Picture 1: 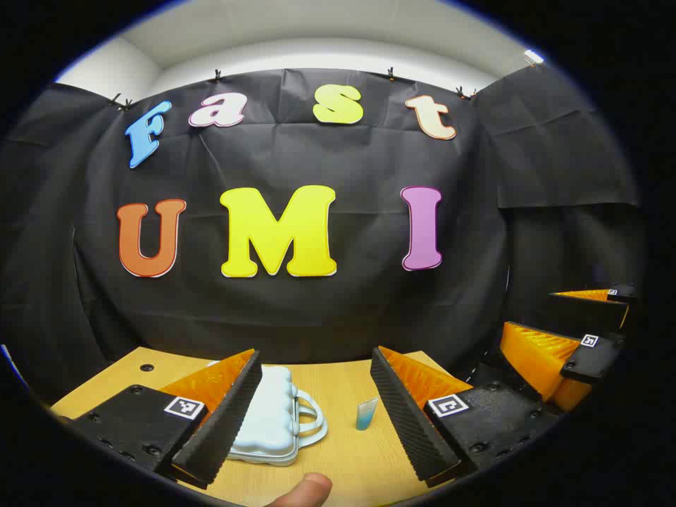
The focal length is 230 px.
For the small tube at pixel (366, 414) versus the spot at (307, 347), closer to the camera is the small tube at pixel (366, 414).
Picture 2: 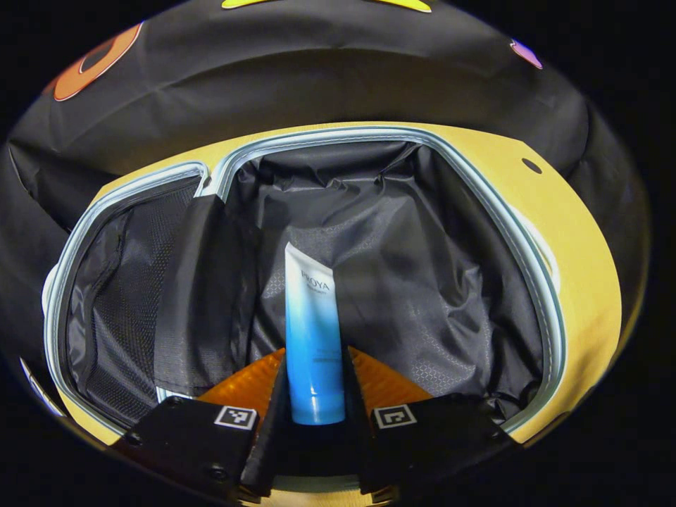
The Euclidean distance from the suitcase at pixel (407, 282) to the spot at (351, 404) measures 117 mm.
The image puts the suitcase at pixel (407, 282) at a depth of 173 mm.
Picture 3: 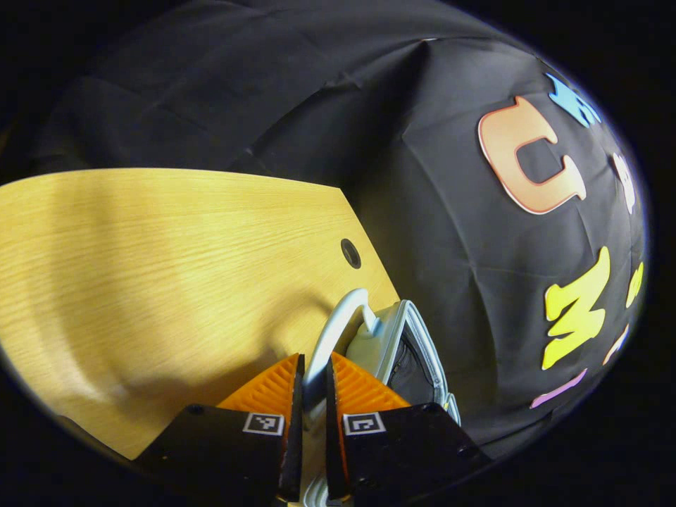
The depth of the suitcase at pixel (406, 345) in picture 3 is 250 mm.
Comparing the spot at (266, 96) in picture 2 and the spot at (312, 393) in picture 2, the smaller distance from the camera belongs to the spot at (312, 393) in picture 2.
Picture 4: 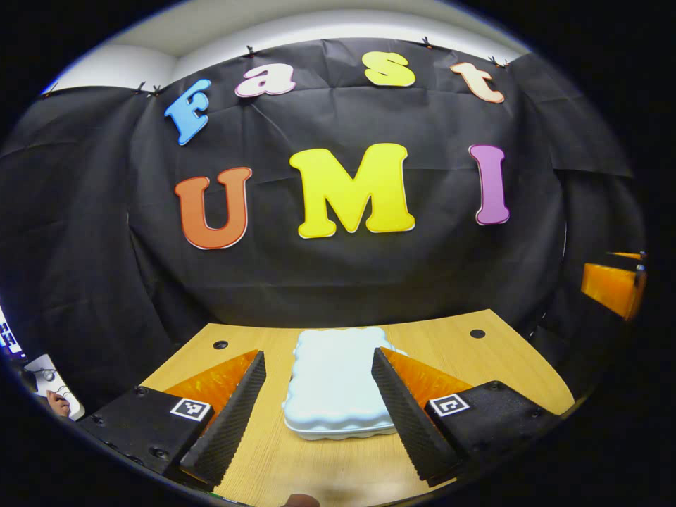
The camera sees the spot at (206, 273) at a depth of 671 mm.
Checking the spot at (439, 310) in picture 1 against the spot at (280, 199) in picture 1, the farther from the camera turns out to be the spot at (439, 310) in picture 1.
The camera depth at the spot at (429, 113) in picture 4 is 537 mm.
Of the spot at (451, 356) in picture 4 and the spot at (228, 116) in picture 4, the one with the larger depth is the spot at (228, 116) in picture 4.
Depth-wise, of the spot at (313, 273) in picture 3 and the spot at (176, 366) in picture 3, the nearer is the spot at (176, 366) in picture 3.
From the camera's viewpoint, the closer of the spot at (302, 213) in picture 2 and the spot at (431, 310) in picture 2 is the spot at (431, 310) in picture 2.
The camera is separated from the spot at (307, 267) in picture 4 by 650 mm.
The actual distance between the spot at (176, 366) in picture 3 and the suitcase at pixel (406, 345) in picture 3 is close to 247 mm.
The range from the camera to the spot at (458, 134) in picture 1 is 711 mm.
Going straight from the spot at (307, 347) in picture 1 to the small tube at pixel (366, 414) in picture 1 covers 359 mm.
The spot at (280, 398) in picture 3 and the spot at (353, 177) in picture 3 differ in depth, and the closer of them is the spot at (280, 398) in picture 3.
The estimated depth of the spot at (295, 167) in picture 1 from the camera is 609 mm.
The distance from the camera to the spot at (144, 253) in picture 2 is 151 mm.
